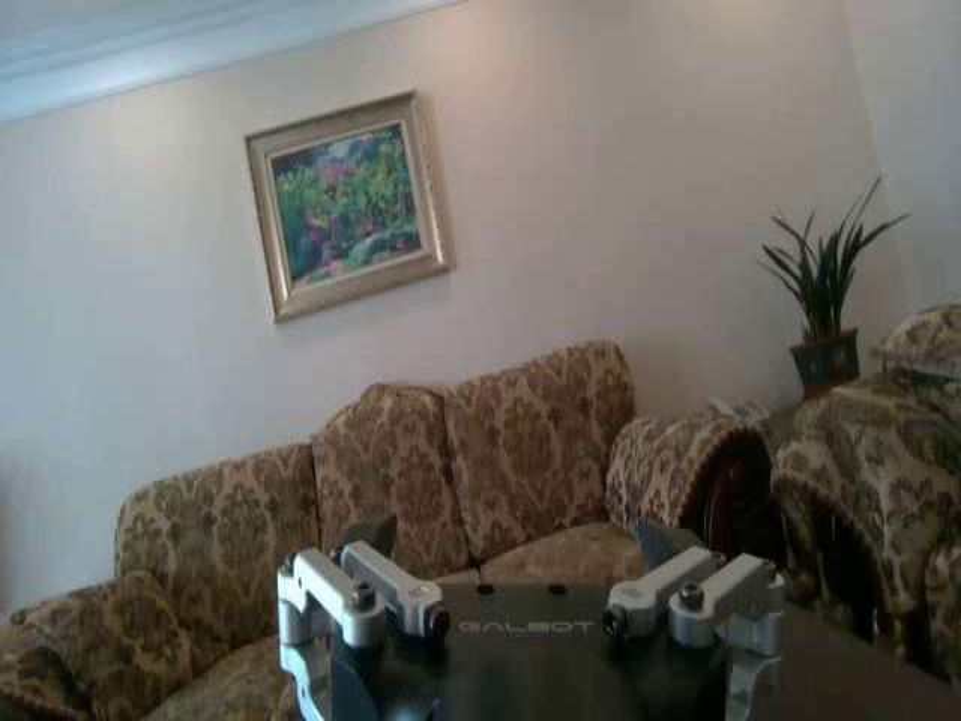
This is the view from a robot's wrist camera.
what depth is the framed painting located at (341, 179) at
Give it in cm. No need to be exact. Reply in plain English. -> The framed painting located at (341, 179) has a depth from the camera of 221 cm.
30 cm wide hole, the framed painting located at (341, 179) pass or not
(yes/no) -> no
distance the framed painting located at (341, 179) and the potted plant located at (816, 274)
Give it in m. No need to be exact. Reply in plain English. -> In the real scene, the framed painting located at (341, 179) and the potted plant located at (816, 274) are separated by 2.20 m, point to point.
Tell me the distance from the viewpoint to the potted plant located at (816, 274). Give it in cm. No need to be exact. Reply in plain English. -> The distance from the camera to the potted plant located at (816, 274) is 223 cm.
